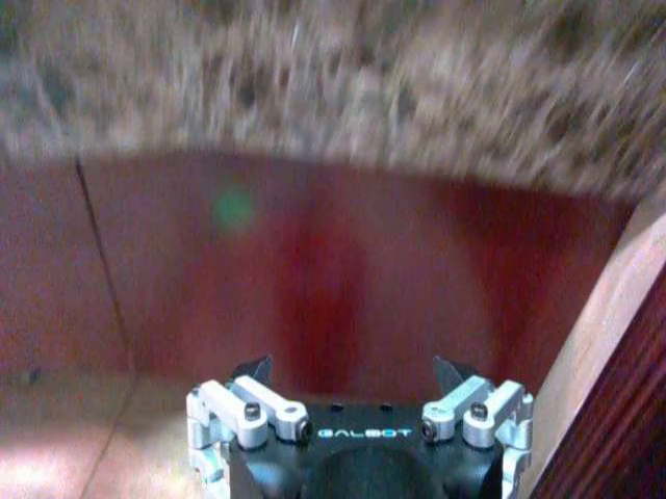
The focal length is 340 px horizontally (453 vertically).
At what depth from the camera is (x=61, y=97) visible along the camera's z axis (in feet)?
1.105

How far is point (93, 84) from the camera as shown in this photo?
1.088ft

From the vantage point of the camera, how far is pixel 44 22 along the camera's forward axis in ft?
1.009

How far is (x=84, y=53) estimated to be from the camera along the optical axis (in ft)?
1.051
